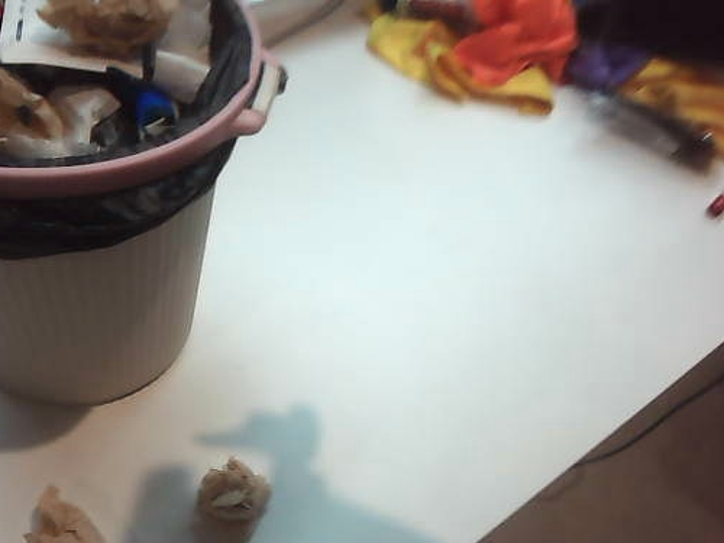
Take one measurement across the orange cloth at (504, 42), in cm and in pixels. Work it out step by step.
True size ≈ 15.4 cm
Opposite edges: (459, 42), (577, 42)
Size in pixels = 577 − 459 = 118 px
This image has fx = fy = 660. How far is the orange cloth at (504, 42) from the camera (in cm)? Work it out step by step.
Distance = focal length × true size ÷ size in pixels = 660 × 15.4 ÷ 118 = 86.1 cm
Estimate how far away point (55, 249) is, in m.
0.343
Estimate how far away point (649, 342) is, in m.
0.650
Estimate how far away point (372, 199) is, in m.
0.714
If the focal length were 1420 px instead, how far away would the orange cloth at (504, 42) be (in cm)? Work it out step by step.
Distance = focal length × true size ÷ size in pixels = 1420 × 15.4 ÷ 118 = 185.3 cm
